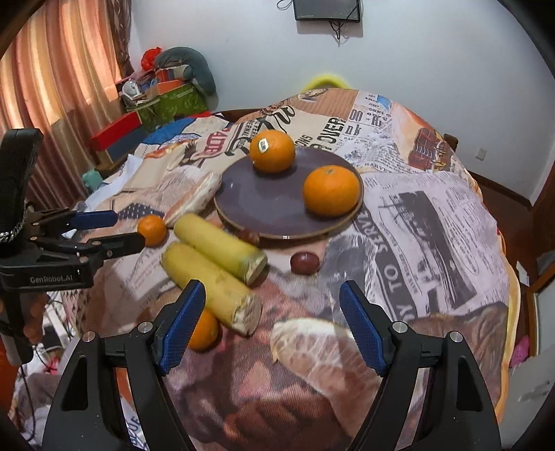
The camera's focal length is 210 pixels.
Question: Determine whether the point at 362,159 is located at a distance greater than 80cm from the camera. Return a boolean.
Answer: false

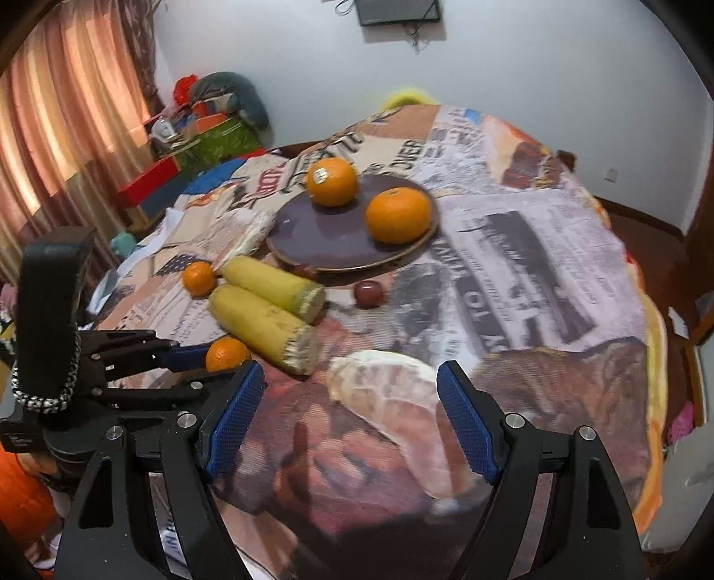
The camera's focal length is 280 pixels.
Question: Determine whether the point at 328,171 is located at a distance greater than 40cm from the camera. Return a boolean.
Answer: false

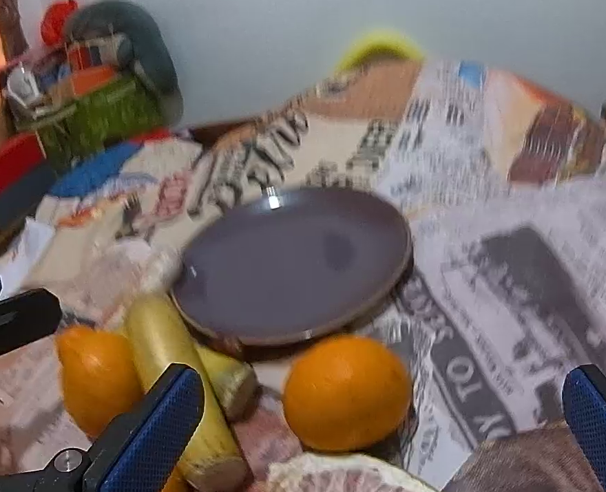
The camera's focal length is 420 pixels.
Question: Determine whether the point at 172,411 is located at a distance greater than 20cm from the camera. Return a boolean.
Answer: false

